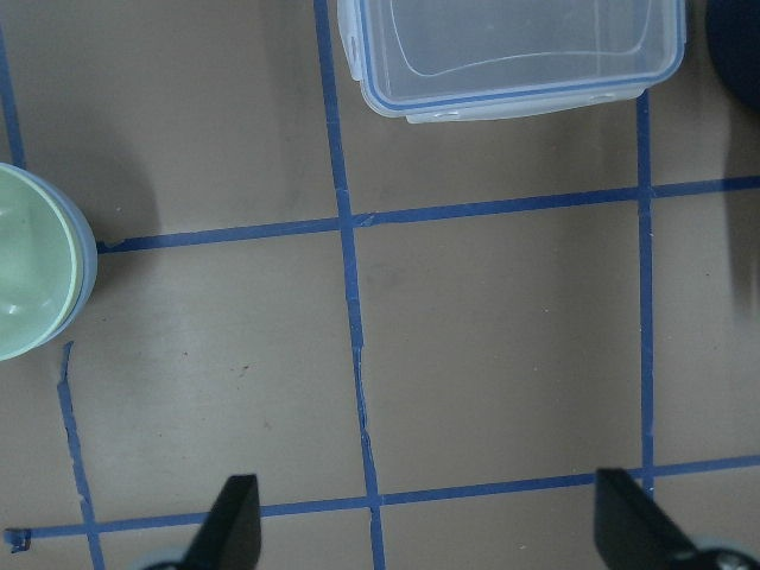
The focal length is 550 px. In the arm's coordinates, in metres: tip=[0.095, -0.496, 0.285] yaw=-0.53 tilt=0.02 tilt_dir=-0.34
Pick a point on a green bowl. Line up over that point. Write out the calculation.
Green bowl: pixel (40, 248)
Spot straight below the gripper: (392, 323)
Gap right in the picture: about -0.267 m
Gap up in the picture: about 0.066 m
Picture right, in the arm's axes = (cos(yaw), sin(yaw)) = (cos(-0.53), sin(-0.53)) = (0.863, -0.506)
Picture up, in the arm's axes = (-sin(yaw), cos(yaw)) = (0.506, 0.863)
Move = gap right * picture right + gap up * picture up = -0.267 * (0.863, -0.506) + 0.066 * (0.506, 0.863) = (-0.197, 0.192) m
Target = tip + move = (0.095, -0.496) + (-0.197, 0.192) = (-0.102, -0.304) m
Distance to move = sqrt((-0.197)^2 + 0.192^2) = 0.275 m
Lined up before the move (within 0.02 m)? 0.275 >= 0.02, so no
